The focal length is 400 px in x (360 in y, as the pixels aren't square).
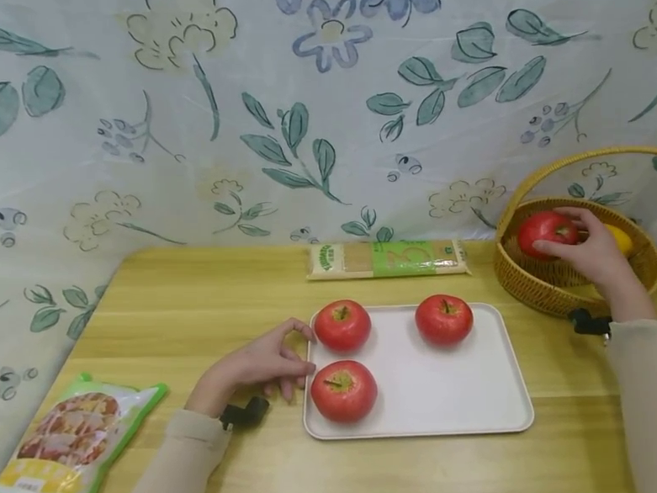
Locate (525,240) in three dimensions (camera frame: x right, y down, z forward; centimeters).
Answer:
(29.3, -1.0, 56.3)

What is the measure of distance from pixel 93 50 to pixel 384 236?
51.0 centimetres

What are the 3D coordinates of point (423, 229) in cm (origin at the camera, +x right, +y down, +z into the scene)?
(18.0, -3.4, 73.0)

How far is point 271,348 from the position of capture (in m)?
0.542

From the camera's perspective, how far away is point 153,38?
0.492m

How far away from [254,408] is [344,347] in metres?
0.147

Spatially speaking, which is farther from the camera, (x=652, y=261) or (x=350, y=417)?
(x=652, y=261)

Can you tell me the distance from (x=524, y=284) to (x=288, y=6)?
516mm

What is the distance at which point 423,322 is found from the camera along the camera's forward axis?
560 millimetres

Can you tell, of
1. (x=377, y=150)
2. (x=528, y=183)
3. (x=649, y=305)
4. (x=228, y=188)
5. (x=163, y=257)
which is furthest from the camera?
(x=163, y=257)

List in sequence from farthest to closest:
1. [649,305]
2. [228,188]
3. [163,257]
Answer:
[163,257]
[228,188]
[649,305]

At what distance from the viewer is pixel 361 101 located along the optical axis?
544 mm

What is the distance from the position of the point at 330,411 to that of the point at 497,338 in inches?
10.84

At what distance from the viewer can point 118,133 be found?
59.5 cm

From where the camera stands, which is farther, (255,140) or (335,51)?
(255,140)

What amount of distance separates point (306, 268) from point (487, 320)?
32.2 cm

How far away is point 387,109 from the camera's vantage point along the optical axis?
54.5 centimetres

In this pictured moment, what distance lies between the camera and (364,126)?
1.874 ft

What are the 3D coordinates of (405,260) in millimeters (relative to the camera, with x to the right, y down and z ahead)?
(137, 27, 686)

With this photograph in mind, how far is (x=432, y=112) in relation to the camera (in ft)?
1.771

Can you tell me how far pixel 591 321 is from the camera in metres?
0.493

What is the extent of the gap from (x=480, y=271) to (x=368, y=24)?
1.486ft
